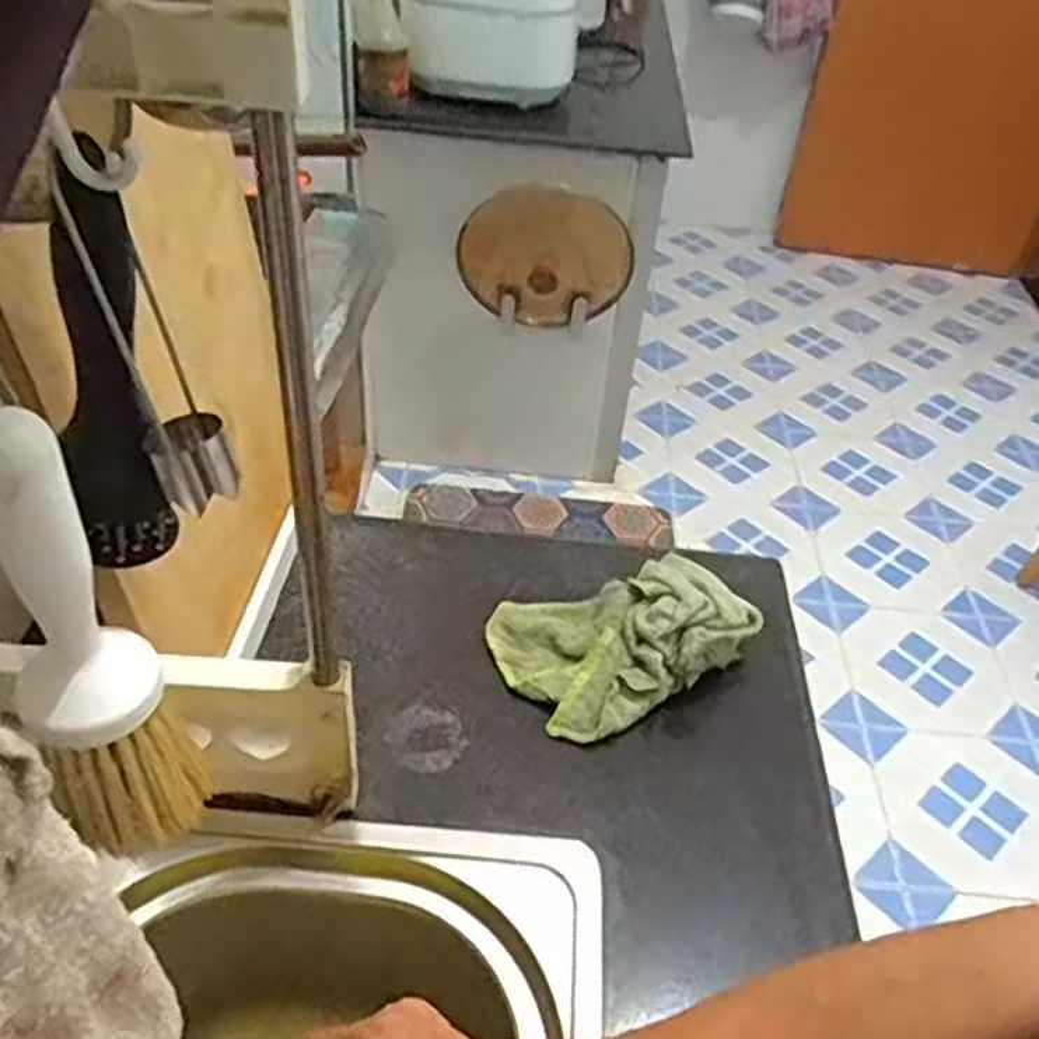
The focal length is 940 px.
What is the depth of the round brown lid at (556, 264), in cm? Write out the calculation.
Endpoints: (455, 255), (634, 255)
Physical span ≈ 34.2 cm
Span in the image = 634 - 455 = 179 px
Depth = focal length × physical span / span in the image = 940 × 34.2 / 179 = 179.6 cm
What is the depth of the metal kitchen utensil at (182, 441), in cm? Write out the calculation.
Endpoints: (53, 166), (186, 514)
Physical span ≈ 14.6 cm
Span in the image = √((186 - 53)² + (514 - 166)²) = 373 px
Depth = focal length × physical span / span in the image = 940 × 14.6 / 373 = 36.8 cm
